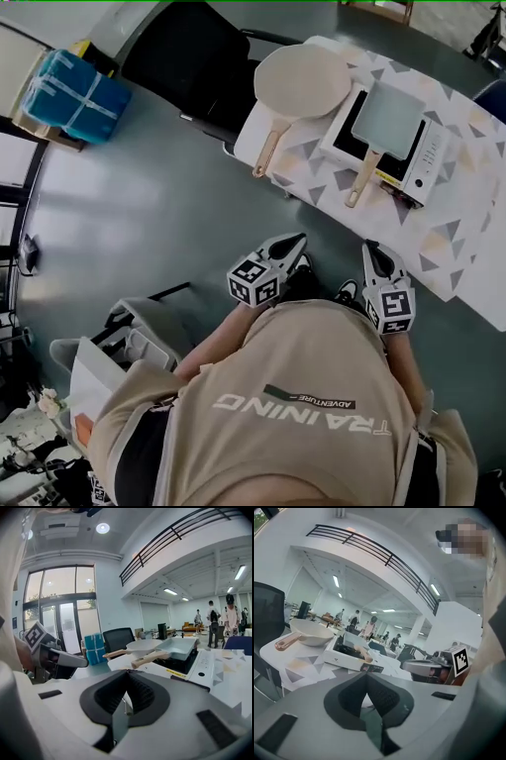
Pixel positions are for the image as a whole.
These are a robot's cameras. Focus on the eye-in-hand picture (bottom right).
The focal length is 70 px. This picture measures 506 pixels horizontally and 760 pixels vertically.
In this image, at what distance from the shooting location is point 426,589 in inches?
113.67

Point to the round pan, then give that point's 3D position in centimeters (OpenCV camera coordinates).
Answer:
[311, 632], at (-52.0, -1.4, 42.9)

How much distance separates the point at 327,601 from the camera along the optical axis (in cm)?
459.4

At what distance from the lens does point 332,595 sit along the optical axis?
4.642m

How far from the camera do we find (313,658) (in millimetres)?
260

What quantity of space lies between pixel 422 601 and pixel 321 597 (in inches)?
256.30

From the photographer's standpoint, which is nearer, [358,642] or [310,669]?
[310,669]

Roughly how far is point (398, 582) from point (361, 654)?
250.7 centimetres

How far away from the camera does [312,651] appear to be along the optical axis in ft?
0.955

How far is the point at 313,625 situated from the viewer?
45.0 cm

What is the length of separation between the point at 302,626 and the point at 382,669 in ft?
2.073

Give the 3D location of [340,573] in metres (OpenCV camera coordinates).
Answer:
(-1.683, -2.752, 2.445)

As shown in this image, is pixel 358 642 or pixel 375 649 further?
pixel 375 649

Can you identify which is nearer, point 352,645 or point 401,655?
point 352,645

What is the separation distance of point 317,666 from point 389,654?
8.499ft

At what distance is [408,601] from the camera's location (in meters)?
2.514

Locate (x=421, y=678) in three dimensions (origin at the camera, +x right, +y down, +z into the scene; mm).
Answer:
(115, 116, 174)

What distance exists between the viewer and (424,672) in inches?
6.48
